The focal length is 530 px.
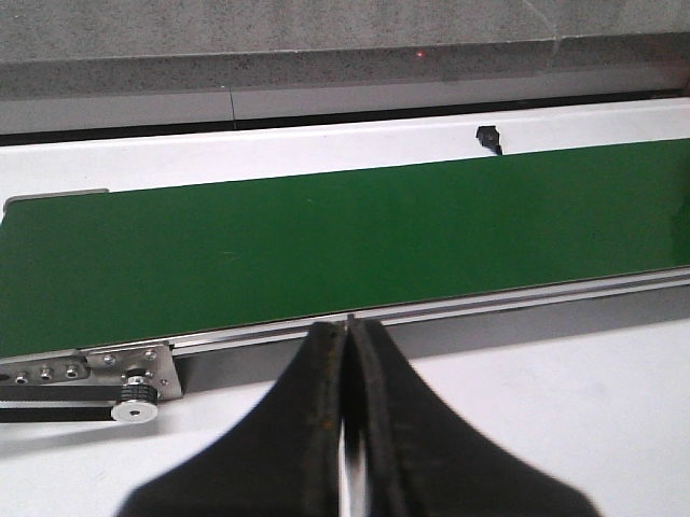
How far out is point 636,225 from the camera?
1.372 feet

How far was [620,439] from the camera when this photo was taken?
14.50 inches

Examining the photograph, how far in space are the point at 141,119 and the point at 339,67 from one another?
0.228 meters

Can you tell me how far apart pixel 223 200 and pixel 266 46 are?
0.215 meters

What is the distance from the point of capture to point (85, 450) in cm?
35.2

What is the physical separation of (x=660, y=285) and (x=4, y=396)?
44.3 centimetres

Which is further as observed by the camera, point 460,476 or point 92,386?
point 92,386

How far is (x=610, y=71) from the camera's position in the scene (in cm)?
65.8

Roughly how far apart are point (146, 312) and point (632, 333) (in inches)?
14.68

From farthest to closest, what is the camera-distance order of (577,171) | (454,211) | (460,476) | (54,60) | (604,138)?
(604,138), (54,60), (577,171), (454,211), (460,476)

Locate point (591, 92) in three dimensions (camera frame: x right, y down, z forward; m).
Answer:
(0.312, -0.182, 0.678)

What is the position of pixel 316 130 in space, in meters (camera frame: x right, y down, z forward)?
(-0.035, -0.123, 0.624)

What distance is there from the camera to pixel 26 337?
0.332 meters

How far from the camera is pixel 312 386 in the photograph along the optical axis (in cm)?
8.7

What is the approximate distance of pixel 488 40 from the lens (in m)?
0.589

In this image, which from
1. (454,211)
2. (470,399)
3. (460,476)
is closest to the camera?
(460,476)

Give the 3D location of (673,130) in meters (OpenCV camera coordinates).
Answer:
(0.399, -0.127, 0.650)

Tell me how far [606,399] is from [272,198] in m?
0.294

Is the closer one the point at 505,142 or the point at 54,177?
the point at 54,177

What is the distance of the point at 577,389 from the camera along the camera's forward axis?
0.395m

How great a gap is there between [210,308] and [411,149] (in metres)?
0.335

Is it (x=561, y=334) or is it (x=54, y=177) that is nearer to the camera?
(x=561, y=334)

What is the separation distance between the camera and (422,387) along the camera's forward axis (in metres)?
0.087
